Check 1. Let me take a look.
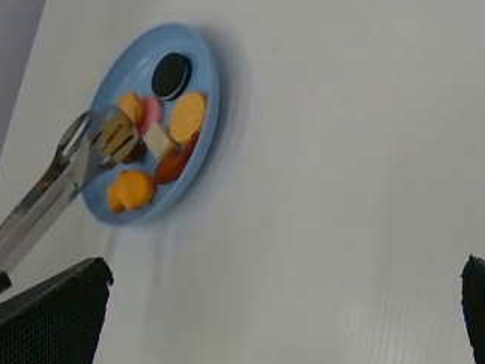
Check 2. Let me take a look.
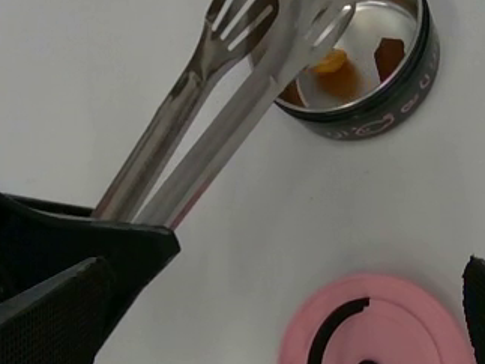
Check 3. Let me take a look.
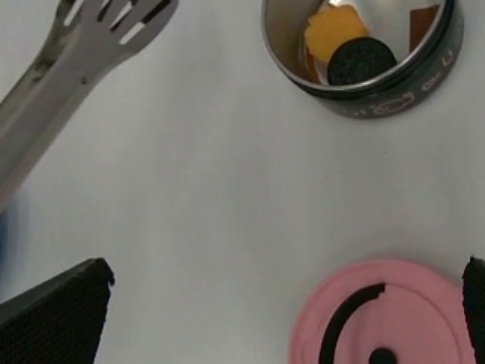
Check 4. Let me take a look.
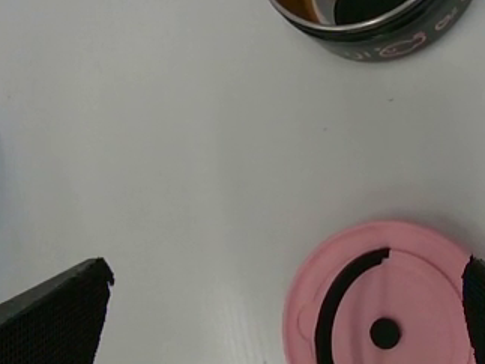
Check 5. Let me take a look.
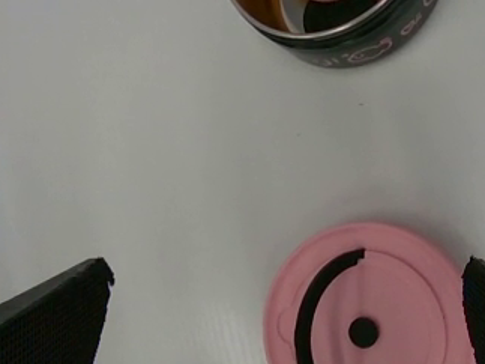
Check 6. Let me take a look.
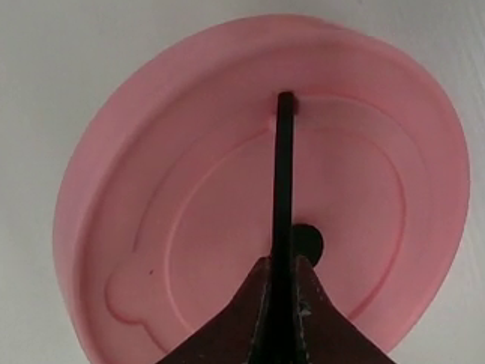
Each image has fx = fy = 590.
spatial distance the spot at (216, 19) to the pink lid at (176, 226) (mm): 158
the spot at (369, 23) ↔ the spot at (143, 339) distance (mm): 176
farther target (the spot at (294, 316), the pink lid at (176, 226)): pink lid at (176, 226)
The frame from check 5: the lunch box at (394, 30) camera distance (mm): 313
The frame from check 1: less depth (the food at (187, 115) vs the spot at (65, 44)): food at (187, 115)
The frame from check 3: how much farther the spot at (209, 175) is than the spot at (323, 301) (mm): 81
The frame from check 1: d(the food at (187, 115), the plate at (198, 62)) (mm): 56
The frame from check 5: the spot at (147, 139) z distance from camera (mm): 422
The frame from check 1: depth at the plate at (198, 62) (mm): 546
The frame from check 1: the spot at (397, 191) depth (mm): 367
